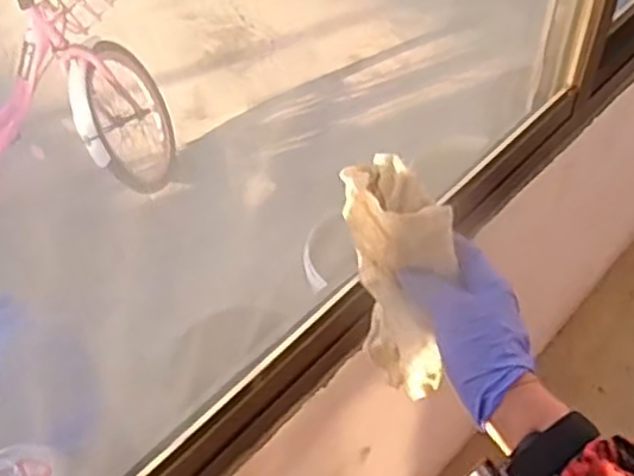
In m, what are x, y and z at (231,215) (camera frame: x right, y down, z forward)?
(-0.310, -0.080, 2.759)

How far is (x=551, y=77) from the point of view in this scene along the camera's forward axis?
3.462 ft

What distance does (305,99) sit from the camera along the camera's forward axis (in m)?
2.861

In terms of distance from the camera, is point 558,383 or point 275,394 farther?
point 558,383

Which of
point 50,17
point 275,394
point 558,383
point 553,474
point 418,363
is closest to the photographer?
point 553,474

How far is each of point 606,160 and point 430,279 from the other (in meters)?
1.246

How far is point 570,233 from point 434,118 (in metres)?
0.974

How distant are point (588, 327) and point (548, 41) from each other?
3.159 ft

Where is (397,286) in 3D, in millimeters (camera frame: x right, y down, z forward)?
(62, 37, 578)

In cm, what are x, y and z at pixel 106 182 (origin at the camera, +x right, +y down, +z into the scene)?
(-70.3, -18.5, 254.2)

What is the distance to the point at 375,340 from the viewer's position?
63.4 centimetres

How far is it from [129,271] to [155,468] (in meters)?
2.048

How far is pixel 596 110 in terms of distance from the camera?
1.153m

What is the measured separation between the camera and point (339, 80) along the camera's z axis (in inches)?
115.07

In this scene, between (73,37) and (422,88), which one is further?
(422,88)

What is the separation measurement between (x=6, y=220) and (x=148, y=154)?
0.495 metres

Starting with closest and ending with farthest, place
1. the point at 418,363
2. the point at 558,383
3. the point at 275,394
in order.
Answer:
1. the point at 418,363
2. the point at 275,394
3. the point at 558,383

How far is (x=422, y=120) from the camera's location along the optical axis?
2591mm

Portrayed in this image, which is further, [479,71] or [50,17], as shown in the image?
[479,71]

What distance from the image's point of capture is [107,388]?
2.806 m

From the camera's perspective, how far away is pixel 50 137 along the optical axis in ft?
7.698

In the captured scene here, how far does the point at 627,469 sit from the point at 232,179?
236.0cm

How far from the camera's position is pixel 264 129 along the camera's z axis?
2739 millimetres
